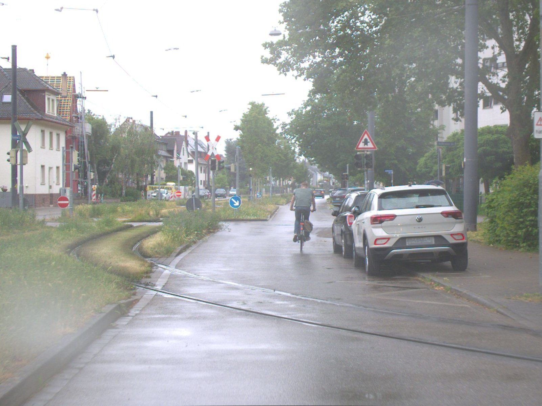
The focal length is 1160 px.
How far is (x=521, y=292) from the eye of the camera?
16.0m

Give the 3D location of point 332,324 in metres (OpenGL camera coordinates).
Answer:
(0.68, -1.33, -12.75)

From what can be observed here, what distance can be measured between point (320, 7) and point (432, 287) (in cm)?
2838

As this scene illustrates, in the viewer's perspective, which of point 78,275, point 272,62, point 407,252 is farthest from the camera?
point 272,62

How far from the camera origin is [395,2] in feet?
130

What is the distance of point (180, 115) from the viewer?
55610 mm

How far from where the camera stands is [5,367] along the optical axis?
8.45 metres

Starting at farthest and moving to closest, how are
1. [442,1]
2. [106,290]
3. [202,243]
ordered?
[442,1] > [202,243] > [106,290]

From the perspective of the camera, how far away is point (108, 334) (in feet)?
38.3

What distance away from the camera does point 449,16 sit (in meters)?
38.4

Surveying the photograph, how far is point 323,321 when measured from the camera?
13.2 m

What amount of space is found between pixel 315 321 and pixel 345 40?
33.5 m

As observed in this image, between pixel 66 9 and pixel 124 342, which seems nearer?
pixel 124 342

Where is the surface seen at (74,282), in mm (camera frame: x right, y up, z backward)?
(-2345, -943, -13815)

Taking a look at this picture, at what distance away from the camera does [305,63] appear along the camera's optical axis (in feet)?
151

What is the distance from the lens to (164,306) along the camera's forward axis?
1467 cm

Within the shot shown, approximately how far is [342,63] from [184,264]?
80.6ft

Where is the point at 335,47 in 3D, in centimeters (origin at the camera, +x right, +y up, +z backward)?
(239, 573, -4310)

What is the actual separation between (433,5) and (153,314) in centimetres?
2754

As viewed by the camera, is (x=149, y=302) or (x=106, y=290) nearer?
(x=106, y=290)

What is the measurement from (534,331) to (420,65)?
33.3m

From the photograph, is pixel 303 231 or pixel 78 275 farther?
pixel 303 231

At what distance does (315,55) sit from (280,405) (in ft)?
124
